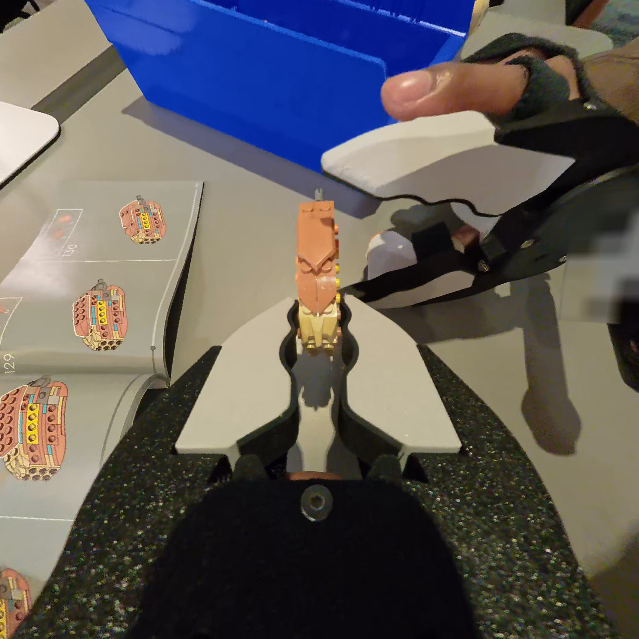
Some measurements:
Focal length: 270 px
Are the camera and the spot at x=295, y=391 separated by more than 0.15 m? No
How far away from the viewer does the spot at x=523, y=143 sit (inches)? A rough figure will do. It's 4 in away.
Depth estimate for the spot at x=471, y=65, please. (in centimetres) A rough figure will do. Maybe 9 cm.
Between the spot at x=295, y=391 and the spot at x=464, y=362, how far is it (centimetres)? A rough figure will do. They're about 16 cm apart.
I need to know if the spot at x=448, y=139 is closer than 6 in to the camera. Yes
